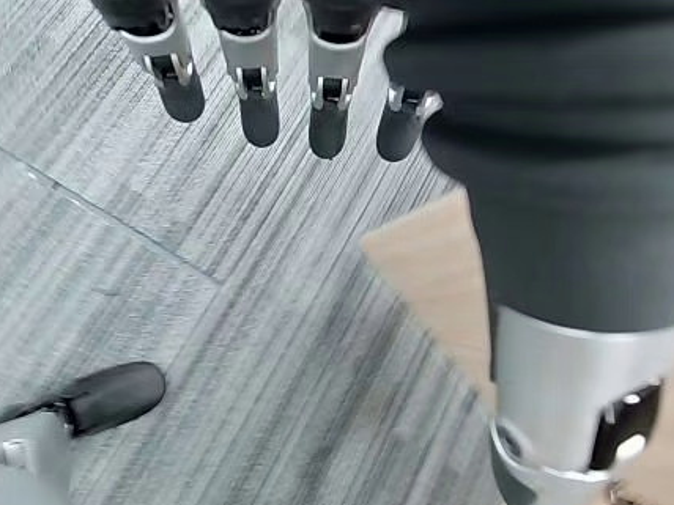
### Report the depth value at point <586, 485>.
Approximately 4.0 inches

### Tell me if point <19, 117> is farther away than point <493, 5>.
Yes

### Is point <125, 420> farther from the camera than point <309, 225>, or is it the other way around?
Point <309, 225>

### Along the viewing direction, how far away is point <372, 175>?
Approximately 27.5 inches

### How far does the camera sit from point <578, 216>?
Approximately 2.5 inches

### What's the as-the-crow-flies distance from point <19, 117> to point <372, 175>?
Approximately 17.4 inches

